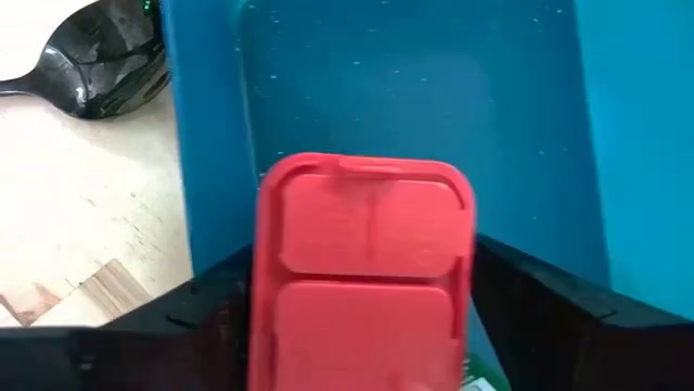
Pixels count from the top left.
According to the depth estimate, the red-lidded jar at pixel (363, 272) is seventy-four millimetres from the camera.
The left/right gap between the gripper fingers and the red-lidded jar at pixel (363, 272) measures seven millimetres to the left.
